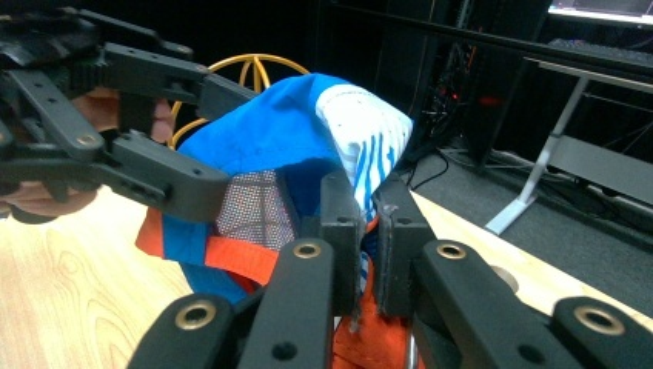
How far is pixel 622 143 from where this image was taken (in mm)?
1502

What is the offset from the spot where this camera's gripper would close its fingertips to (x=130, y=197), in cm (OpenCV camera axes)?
(-7.9, -0.2, 0.7)

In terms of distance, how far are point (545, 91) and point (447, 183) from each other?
2.351ft

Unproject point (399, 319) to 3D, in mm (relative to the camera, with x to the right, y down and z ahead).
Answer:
(18, 33, 83)

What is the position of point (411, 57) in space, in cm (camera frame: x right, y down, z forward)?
(37.1, -54.6, 144.0)

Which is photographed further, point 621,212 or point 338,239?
point 621,212

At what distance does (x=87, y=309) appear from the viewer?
353mm

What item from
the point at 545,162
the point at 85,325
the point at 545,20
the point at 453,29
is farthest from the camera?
the point at 545,162

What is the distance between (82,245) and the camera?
428mm

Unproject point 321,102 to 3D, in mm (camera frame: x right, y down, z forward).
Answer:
(-1, -24, 99)

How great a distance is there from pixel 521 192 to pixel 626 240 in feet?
1.541

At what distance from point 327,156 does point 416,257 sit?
0.143 feet

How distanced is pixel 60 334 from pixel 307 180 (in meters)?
0.357

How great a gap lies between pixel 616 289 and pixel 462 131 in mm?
1160

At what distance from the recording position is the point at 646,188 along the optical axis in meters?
1.319

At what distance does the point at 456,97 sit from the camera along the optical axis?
2.017 metres

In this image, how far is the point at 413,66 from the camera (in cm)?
145.4

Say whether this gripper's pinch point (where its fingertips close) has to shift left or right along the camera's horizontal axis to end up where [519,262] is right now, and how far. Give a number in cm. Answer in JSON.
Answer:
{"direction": "right", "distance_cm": 26.5}

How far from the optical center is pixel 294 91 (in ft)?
0.352

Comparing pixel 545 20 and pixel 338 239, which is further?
pixel 545 20

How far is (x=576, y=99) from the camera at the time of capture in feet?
4.392

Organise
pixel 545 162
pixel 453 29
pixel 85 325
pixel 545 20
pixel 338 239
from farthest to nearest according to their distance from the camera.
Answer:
pixel 545 162, pixel 545 20, pixel 453 29, pixel 85 325, pixel 338 239

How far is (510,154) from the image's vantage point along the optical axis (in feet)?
6.649

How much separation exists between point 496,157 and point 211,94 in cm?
217.7

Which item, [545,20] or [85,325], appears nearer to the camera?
[85,325]

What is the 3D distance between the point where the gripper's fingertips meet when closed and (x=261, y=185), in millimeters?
32

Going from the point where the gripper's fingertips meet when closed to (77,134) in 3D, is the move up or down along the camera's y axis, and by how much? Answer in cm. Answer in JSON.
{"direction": "up", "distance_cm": 2.3}
